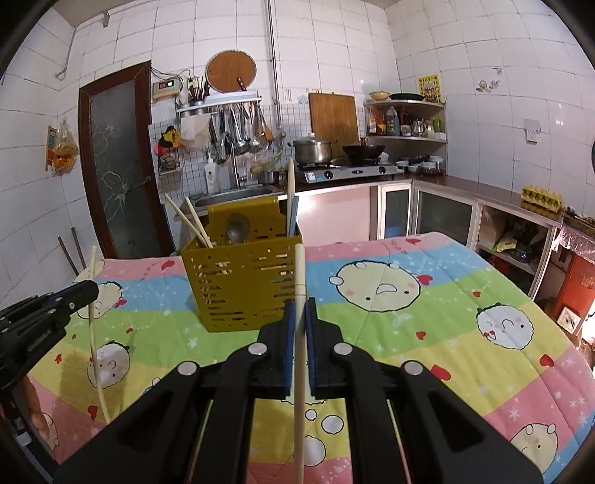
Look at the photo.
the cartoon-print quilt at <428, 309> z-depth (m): 0.28
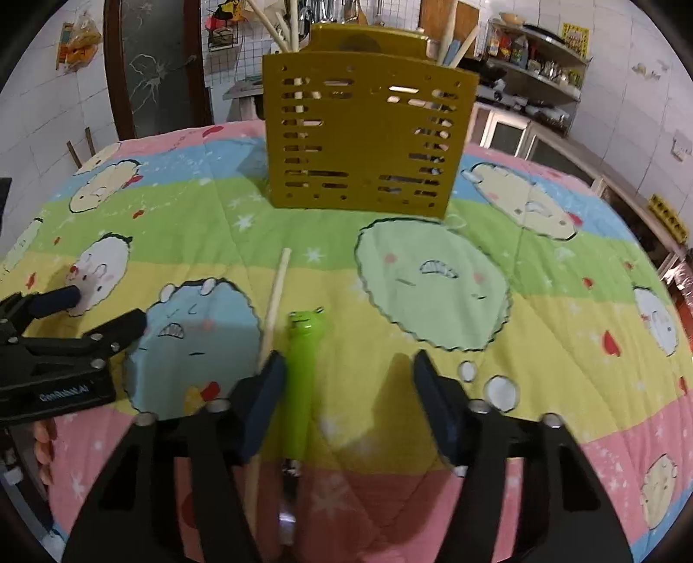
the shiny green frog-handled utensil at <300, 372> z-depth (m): 0.12
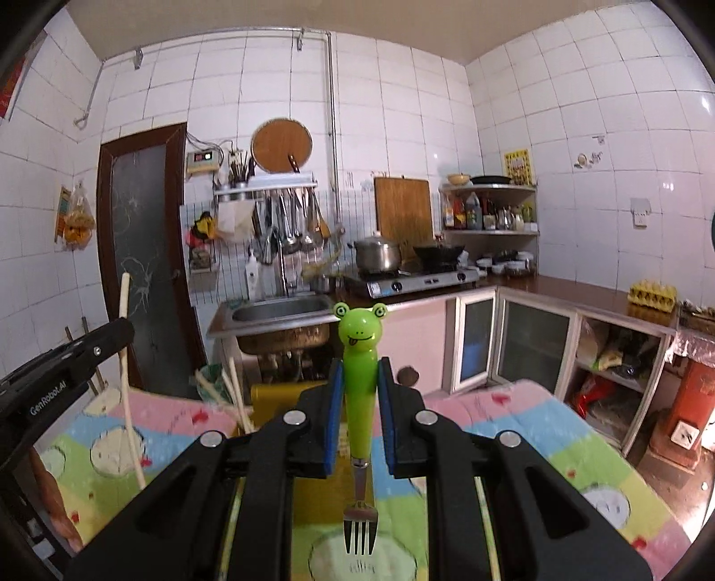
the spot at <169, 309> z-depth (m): 1.38
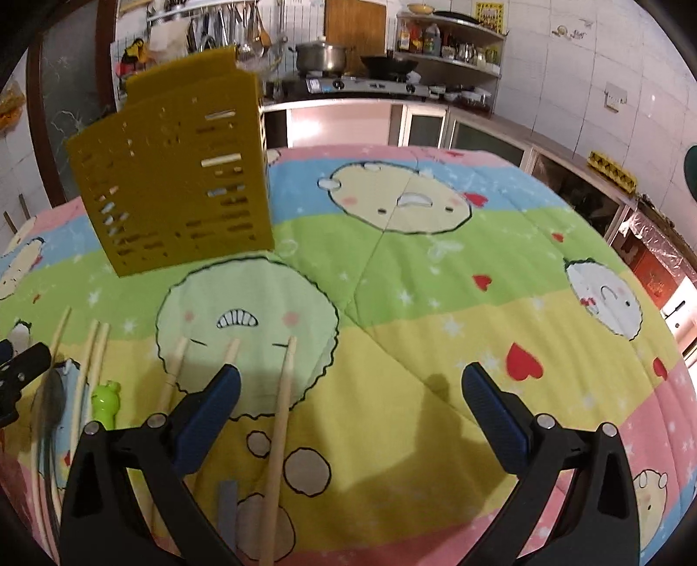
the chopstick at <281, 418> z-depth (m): 0.11
